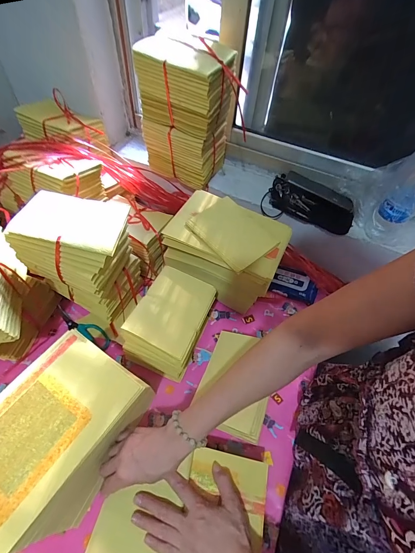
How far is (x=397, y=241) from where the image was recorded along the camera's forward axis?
0.62 m

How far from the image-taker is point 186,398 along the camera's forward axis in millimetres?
566

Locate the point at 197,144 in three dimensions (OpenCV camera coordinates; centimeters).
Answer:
(-2.2, -29.5, 63.6)

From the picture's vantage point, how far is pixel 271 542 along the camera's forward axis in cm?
44.6

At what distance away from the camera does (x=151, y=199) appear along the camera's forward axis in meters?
0.75

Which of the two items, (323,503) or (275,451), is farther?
(275,451)

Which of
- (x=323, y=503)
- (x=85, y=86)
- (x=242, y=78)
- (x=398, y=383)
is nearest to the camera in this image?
(x=398, y=383)

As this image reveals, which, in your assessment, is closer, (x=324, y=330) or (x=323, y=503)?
(x=324, y=330)

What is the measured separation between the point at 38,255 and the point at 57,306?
20.9 centimetres

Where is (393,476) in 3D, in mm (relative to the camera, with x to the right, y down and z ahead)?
(163, 176, 250)

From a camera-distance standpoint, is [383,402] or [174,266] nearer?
[383,402]

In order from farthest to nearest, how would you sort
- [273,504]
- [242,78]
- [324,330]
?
1. [242,78]
2. [273,504]
3. [324,330]

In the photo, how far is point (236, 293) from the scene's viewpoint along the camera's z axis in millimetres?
611

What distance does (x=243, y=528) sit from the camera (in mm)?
374

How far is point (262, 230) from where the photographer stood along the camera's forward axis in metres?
0.59

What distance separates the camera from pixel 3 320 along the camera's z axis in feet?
1.52

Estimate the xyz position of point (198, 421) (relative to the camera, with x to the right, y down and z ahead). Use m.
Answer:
(-0.013, 0.196, 0.384)

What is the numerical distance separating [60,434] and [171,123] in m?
0.62

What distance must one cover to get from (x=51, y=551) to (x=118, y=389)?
0.892 feet

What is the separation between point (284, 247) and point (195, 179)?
11.34 inches

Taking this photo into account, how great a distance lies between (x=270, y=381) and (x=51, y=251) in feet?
1.28

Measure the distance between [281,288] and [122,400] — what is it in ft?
1.48

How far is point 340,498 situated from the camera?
0.36 m
